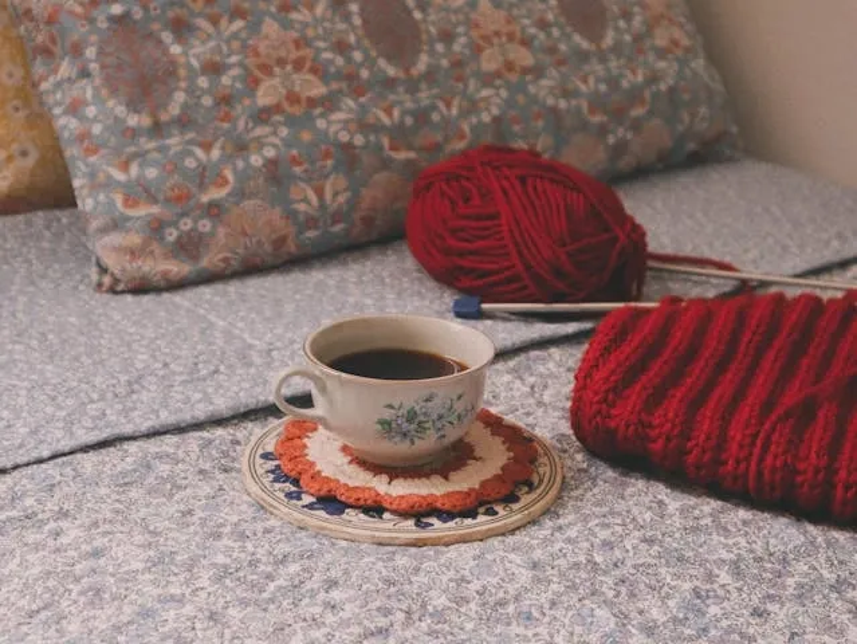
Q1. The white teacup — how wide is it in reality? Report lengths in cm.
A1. 10

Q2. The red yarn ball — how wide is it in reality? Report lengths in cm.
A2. 9

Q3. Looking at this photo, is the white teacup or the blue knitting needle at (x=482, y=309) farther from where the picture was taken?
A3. blue knitting needle

